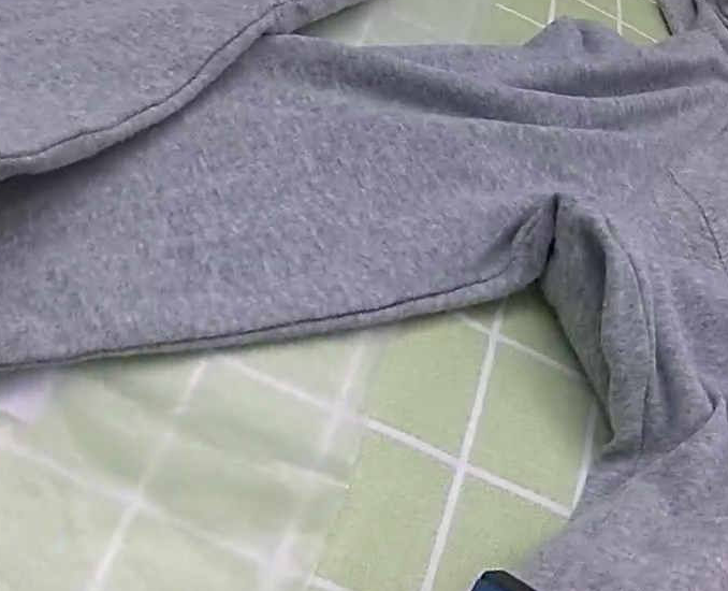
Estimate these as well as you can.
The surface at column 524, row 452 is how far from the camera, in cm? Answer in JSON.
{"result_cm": 23.1}
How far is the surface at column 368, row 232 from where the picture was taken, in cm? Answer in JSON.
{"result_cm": 25.1}
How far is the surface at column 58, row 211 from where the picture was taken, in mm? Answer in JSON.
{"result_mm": 220}
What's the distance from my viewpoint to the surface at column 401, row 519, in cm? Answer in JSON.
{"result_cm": 20.6}
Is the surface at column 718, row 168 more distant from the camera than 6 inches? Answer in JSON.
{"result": true}
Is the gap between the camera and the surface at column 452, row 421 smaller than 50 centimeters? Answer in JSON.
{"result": true}
